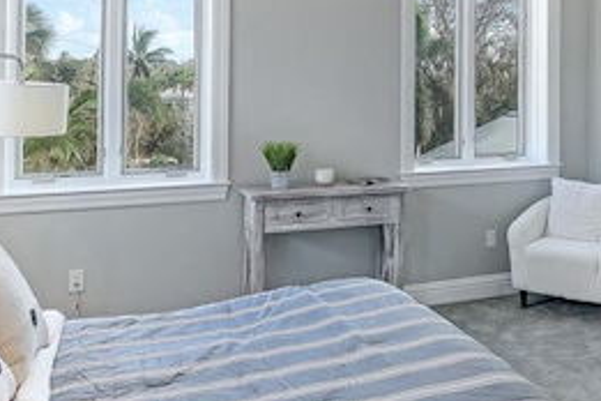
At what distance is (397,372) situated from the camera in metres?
2.07

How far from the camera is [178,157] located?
4.43 meters

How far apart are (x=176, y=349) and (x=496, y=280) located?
9.77ft

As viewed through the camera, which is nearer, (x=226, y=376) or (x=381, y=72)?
(x=226, y=376)

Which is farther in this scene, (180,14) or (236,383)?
(180,14)

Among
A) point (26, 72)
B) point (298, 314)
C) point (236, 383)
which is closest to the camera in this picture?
point (236, 383)

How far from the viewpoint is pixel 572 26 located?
15.8ft

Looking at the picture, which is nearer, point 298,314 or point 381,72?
point 298,314

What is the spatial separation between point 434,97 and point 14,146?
8.29 ft

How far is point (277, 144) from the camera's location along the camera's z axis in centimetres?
427

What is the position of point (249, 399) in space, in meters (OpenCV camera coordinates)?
(-0.12, 0.50, 1.99)

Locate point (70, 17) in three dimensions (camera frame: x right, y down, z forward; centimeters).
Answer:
(-126, -104, 416)

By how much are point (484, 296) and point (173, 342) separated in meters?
2.85

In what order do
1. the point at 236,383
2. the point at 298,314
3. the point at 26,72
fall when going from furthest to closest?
the point at 26,72 > the point at 298,314 > the point at 236,383

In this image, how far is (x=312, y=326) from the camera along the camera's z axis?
251 centimetres

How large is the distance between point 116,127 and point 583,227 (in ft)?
9.43

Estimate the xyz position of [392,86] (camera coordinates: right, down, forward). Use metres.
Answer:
(0.59, -0.73, 4.52)

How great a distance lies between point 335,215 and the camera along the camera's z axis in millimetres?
4163

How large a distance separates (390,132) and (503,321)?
1347mm

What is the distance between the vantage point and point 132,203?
421 centimetres

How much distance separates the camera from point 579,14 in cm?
480

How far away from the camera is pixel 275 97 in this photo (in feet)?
14.2

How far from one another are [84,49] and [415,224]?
2.25 meters
